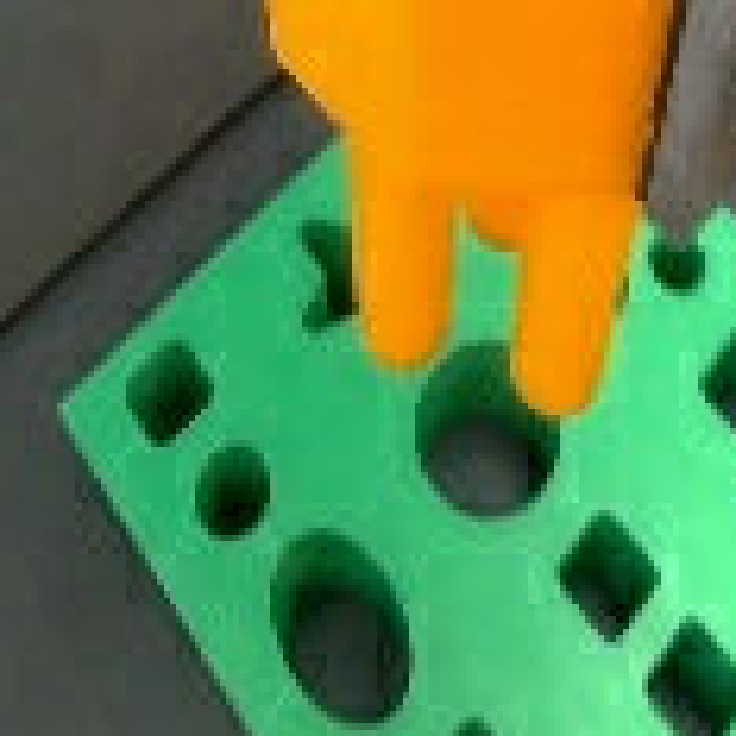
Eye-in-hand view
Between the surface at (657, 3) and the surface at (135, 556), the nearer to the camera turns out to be the surface at (657, 3).
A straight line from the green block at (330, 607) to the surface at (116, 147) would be 18.4 cm long.
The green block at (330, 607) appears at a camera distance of 39.0 cm.
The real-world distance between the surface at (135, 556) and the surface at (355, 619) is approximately 9.0 cm.
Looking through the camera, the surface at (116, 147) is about 45.0 cm away.
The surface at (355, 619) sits 38.8 cm from the camera.
